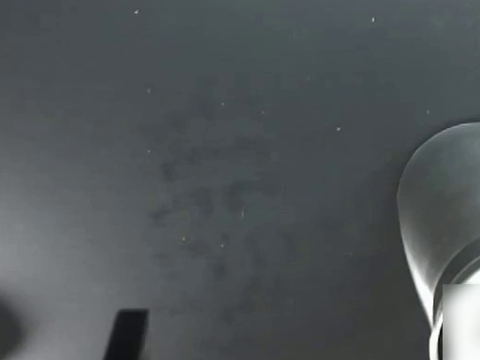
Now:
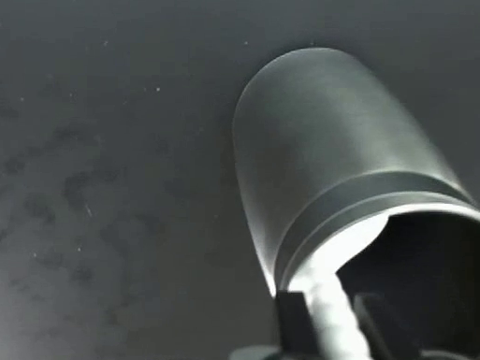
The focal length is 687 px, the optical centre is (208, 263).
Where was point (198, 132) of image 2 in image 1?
[360, 175]
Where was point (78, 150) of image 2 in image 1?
[252, 160]
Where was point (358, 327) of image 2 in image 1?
moved
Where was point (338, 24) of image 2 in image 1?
out of view
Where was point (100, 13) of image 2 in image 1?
[312, 52]
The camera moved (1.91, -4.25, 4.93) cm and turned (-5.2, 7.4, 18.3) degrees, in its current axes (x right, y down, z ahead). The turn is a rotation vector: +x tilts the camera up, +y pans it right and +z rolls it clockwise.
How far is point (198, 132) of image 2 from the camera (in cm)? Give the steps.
In image 1: (360, 175)
Lens distortion: small
Without the rotation = (360, 175) rotated by (5.2, -7.4, -18.3) degrees = (227, 84)
Shift in y = 84 - 132 = -48 px
Pixels from centre = 84 - 263 = -179 px
Depth = (focal length * move down - pixels from centre * move ahead) / shift = (687 * (-4.25) - (-179) * 4.93) / (-48) = (-2919.75 - (-882.47)) / (-48) = -2037.28 / (-48) = 42.4 cm
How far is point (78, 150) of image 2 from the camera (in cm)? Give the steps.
In image 1: (252, 160)
Lens distortion: small
Without the rotation = (252, 160) rotated by (5.2, -7.4, -18.3) degrees = (119, 101)
Shift in y = 101 - 150 = -49 px
Pixels from centre = 101 - 263 = -162 px
Depth = (focal length * move down - pixels from centre * move ahead) / shift = (687 * (-4.25) - (-162) * 4.93) / (-49) = (-2919.75 - (-798.66)) / (-49) = -2121.09 / (-49) = 43.3 cm
